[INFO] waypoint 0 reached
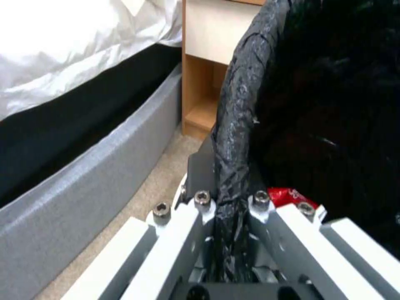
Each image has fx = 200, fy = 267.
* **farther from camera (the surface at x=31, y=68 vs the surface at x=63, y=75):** the surface at x=63, y=75
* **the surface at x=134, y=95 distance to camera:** 66.3 centimetres
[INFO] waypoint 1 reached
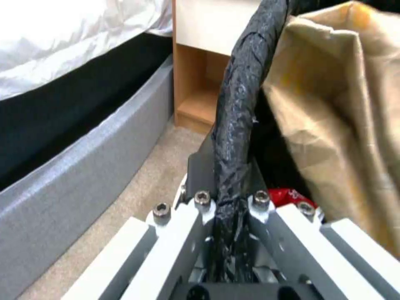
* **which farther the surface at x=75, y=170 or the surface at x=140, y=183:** the surface at x=140, y=183
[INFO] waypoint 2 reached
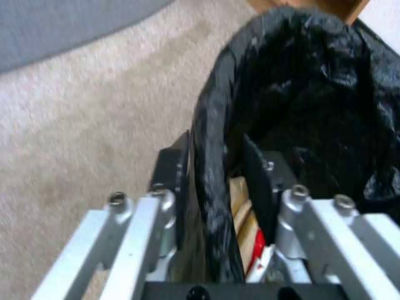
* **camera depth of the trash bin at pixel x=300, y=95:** 20.1 centimetres
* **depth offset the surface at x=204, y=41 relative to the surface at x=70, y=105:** 17.5 centimetres
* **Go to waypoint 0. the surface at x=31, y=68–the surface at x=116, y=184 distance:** 30.3 centimetres
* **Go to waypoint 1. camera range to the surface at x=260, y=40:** 11.3 centimetres
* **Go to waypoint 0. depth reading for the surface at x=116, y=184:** 58.5 centimetres
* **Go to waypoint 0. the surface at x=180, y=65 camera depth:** 85.5 centimetres
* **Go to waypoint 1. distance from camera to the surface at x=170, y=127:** 89.9 centimetres
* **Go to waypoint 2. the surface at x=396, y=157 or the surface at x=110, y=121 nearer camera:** the surface at x=396, y=157
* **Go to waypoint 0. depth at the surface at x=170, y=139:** 86.9 centimetres
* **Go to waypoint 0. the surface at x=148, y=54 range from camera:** 67.0 centimetres
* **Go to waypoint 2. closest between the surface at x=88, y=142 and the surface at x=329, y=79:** the surface at x=329, y=79
